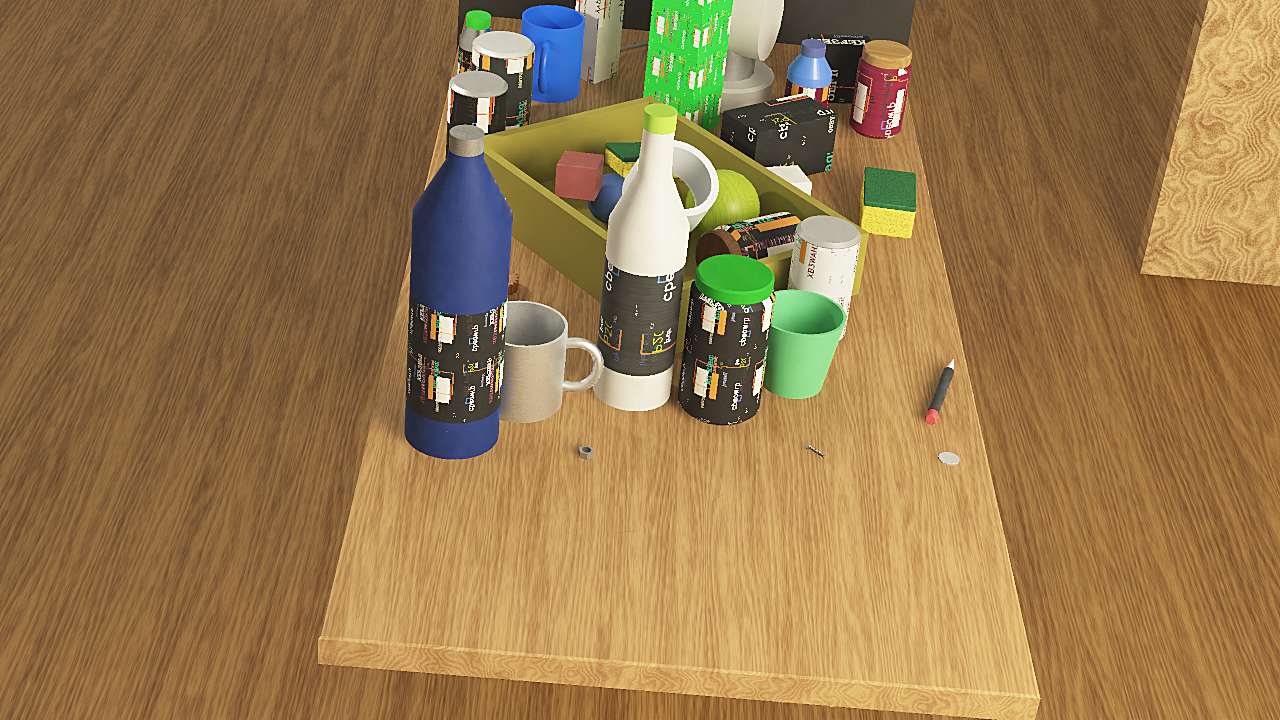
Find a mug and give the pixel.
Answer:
(555, 51)

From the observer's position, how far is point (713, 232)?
7.087ft

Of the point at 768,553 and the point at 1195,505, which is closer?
the point at 768,553

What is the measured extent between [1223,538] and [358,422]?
4.431ft

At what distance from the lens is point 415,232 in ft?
5.895

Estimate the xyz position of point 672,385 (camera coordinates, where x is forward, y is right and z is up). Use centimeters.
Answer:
(203.6, 3.2, -2.5)

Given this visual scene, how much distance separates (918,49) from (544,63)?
7.754 feet

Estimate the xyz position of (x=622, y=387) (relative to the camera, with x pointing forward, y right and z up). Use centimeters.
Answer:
(197.8, -1.7, -2.6)

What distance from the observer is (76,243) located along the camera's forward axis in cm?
362.0

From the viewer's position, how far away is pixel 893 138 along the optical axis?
8.437 feet

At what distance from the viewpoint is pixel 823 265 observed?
2.070 metres

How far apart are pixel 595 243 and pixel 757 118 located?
0.364m

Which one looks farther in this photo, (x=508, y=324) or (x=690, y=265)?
(x=690, y=265)

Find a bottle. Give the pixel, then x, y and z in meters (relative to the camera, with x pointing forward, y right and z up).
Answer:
(458, 305), at (1.807, -0.159, 0.048)

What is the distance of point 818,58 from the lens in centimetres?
250.5

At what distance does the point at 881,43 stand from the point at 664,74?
0.278m

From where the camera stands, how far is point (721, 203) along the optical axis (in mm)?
2231

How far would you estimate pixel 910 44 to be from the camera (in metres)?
4.737

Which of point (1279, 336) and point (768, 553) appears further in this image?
point (1279, 336)
